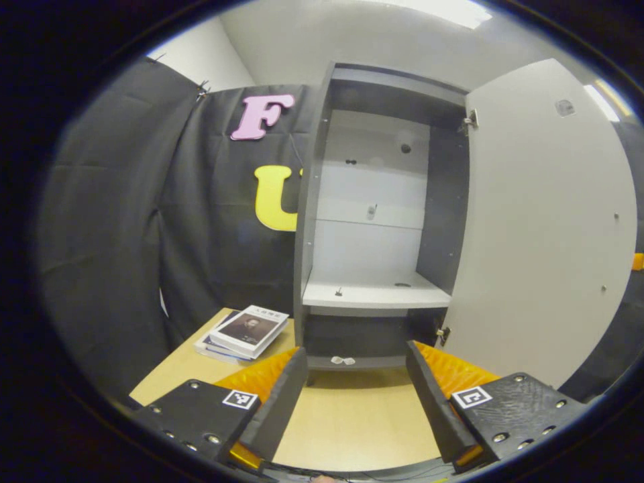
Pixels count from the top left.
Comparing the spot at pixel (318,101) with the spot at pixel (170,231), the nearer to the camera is the spot at pixel (318,101).
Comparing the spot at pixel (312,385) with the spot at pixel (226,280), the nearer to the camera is the spot at pixel (312,385).
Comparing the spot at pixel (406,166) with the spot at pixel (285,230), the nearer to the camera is the spot at pixel (406,166).
